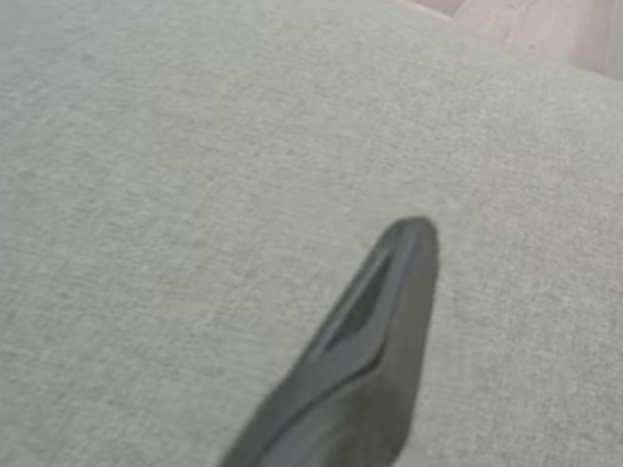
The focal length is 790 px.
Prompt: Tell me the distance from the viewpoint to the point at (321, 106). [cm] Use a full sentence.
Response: The point at (321, 106) sits 34.1 cm from the camera.

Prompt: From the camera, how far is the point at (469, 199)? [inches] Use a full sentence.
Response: In this image, the depth of the point at (469, 199) is roughly 11.9 in.

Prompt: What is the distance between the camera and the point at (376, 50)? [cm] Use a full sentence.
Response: From the viewpoint of this photo, the point at (376, 50) is 39.6 cm away.

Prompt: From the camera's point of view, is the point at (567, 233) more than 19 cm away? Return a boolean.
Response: True

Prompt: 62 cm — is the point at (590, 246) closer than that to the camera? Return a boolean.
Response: True

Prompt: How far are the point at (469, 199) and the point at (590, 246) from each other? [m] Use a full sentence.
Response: The Euclidean distance from the point at (469, 199) to the point at (590, 246) measures 0.050 m.

